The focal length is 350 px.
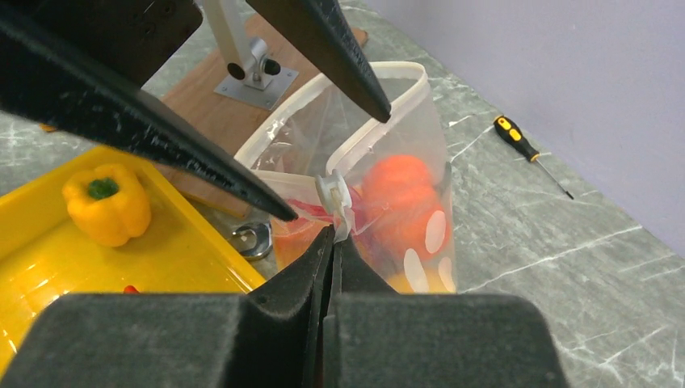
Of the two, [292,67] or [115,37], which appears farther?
[292,67]

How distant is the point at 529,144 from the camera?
51.6cm

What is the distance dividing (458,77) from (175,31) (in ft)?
1.875

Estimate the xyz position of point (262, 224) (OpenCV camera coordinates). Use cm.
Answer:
(-10.4, 3.9, 42.3)

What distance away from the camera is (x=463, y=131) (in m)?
0.544

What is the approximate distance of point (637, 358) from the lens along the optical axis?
14.50 inches

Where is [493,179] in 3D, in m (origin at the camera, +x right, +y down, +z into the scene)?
(0.204, -0.019, 0.494)

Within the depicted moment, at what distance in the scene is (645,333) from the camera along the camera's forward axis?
0.384 metres

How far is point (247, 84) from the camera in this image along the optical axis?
0.546 metres

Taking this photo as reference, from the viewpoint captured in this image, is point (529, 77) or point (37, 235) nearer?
point (37, 235)

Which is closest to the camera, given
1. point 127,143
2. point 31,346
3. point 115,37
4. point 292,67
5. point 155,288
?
point 31,346

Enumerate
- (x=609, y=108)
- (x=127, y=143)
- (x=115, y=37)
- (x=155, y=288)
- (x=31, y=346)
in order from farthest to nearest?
1. (x=609, y=108)
2. (x=155, y=288)
3. (x=115, y=37)
4. (x=127, y=143)
5. (x=31, y=346)

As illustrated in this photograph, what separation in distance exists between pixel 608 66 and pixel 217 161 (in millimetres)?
500

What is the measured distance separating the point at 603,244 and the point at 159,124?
523 millimetres

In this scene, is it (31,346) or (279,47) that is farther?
(279,47)

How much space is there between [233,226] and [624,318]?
1.520 ft

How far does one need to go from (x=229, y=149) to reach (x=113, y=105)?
16.13 inches

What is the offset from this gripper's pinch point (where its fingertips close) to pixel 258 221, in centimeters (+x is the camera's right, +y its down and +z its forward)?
(-10.6, 1.7, 28.2)

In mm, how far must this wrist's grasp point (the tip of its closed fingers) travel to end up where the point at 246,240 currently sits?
290

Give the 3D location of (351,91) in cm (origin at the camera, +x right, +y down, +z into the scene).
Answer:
(0.1, -3.8, 13.1)

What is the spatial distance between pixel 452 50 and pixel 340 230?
1.881 ft

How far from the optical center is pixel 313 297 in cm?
7.9

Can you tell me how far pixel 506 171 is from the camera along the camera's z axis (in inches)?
19.80

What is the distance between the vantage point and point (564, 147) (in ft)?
1.692

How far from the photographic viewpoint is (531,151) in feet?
1.678

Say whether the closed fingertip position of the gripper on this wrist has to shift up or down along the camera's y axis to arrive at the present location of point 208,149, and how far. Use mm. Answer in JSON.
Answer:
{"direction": "up", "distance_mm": 31}

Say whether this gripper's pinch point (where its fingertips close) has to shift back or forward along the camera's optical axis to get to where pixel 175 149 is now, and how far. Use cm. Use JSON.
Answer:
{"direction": "back", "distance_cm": 5.3}
